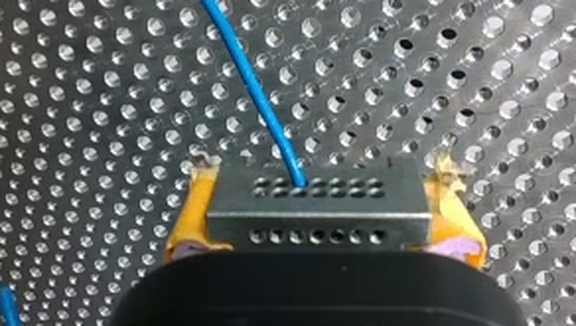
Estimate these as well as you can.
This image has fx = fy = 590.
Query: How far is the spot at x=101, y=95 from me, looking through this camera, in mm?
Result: 327 mm.
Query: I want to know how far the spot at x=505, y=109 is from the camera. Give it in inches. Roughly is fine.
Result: 11 in.
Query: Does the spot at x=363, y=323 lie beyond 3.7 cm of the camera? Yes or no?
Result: Yes.
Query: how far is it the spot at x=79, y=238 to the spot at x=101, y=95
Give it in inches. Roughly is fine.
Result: 4 in.
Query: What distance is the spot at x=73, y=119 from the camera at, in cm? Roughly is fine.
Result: 34 cm.
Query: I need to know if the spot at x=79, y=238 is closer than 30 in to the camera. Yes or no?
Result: Yes.
